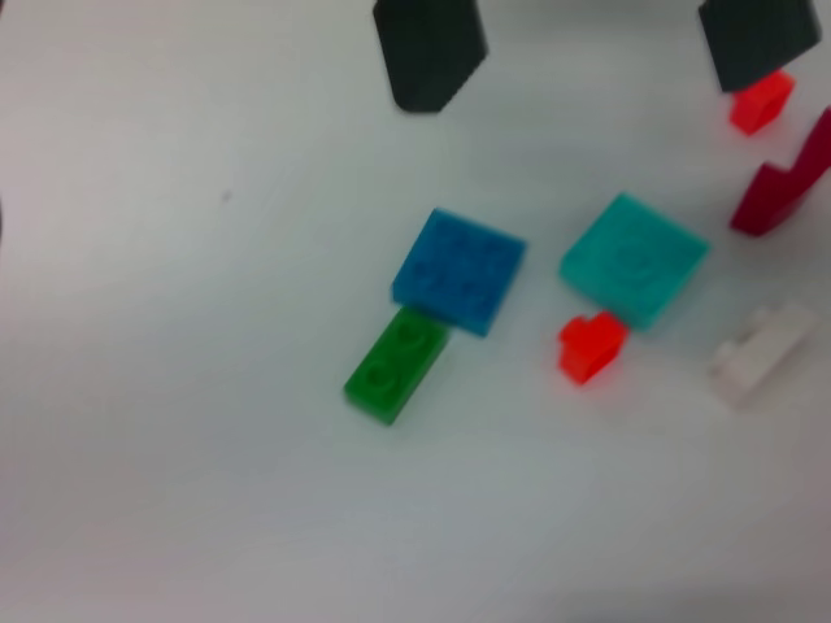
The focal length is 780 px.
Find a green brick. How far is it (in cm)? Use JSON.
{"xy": [396, 365], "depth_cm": 22.7}
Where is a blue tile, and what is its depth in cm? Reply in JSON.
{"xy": [457, 269], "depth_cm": 24.0}
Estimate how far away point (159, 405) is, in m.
0.232
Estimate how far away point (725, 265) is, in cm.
24.7
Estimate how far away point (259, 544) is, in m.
0.212
